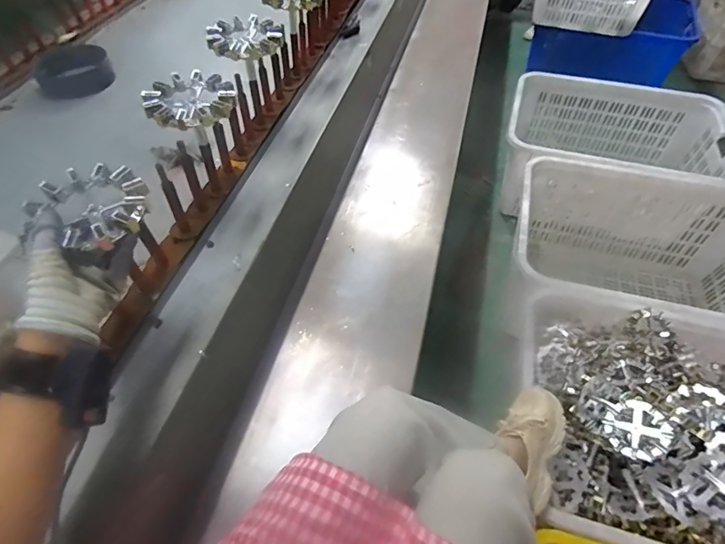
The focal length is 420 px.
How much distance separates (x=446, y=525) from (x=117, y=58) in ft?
3.862

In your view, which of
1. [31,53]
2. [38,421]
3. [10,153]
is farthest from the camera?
[31,53]

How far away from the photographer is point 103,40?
1.224 meters

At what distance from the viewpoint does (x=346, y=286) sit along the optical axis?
2.793ft

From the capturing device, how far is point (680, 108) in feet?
5.468

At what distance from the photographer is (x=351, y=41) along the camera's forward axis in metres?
1.128

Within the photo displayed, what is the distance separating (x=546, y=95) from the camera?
1.837 m

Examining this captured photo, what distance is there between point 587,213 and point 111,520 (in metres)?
1.663

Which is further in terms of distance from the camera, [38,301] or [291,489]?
[291,489]

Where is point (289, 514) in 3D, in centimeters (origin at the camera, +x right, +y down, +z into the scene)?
(-8.1, 27.1, 47.5)

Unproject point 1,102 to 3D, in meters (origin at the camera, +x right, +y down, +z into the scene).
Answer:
(-0.834, -0.392, 0.979)

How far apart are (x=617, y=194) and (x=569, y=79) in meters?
0.575

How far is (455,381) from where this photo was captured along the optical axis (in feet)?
4.622

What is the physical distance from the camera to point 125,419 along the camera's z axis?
509mm

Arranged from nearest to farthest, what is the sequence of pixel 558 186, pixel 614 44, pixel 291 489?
pixel 291 489
pixel 558 186
pixel 614 44

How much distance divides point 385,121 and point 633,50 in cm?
169.0

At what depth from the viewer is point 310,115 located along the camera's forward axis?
912mm

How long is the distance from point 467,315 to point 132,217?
1.156 meters

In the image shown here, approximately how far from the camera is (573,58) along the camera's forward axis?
2.244 m

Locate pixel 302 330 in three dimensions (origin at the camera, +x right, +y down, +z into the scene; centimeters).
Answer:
(-11.1, 10.9, 78.9)

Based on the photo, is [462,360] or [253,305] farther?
[462,360]

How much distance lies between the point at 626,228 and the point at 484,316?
2.026 feet

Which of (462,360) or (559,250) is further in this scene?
(559,250)
